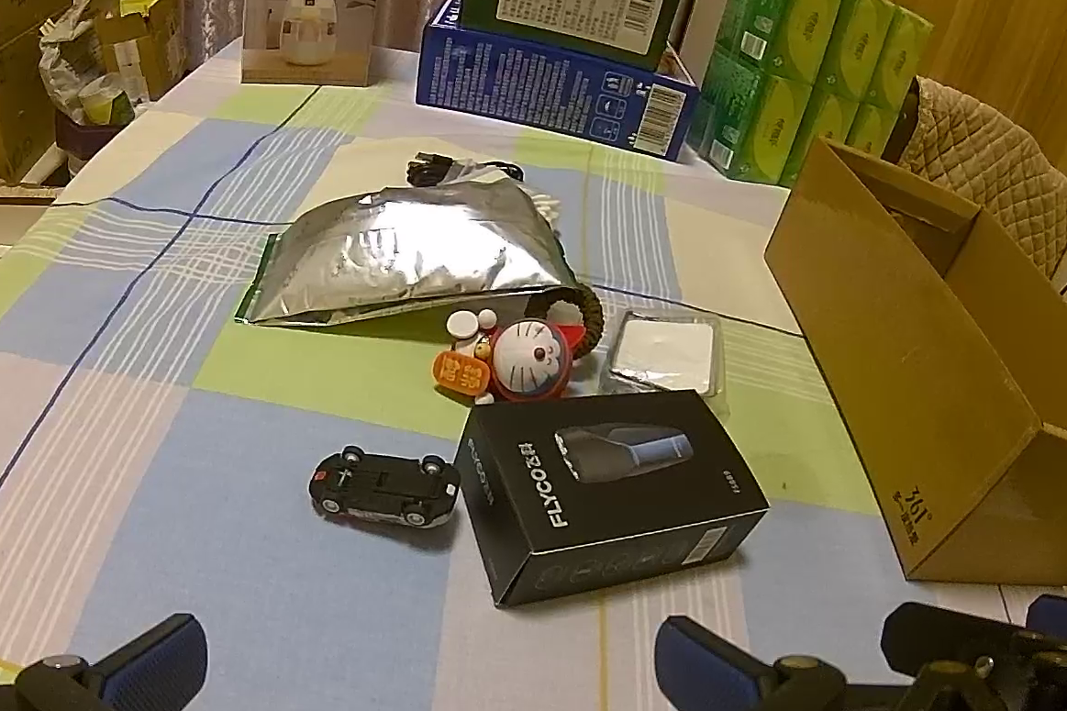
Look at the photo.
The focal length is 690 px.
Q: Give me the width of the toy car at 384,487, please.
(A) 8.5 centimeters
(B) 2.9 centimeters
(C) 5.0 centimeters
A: B
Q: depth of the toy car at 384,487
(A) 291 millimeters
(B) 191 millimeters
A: A
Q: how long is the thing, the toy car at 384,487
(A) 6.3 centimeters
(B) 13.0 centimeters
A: A
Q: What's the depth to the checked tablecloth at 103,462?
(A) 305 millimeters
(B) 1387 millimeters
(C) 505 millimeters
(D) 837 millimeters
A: A
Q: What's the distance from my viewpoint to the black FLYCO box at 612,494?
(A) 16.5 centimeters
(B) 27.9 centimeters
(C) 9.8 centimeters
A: B
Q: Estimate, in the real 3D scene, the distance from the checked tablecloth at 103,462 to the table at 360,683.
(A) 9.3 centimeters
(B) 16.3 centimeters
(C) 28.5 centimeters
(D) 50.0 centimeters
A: B
